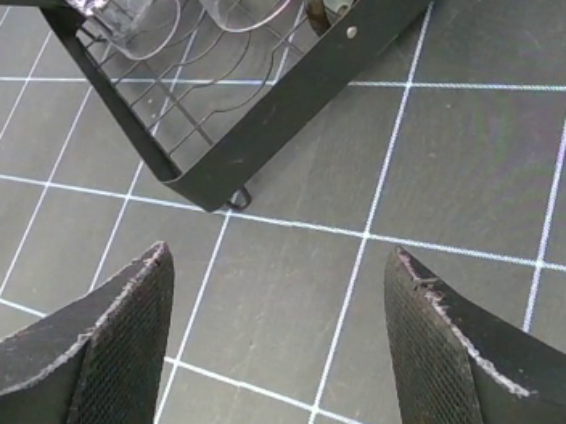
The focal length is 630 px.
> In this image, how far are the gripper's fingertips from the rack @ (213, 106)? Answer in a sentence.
Right now, the rack @ (213, 106) is 0.366 metres from the gripper tips.
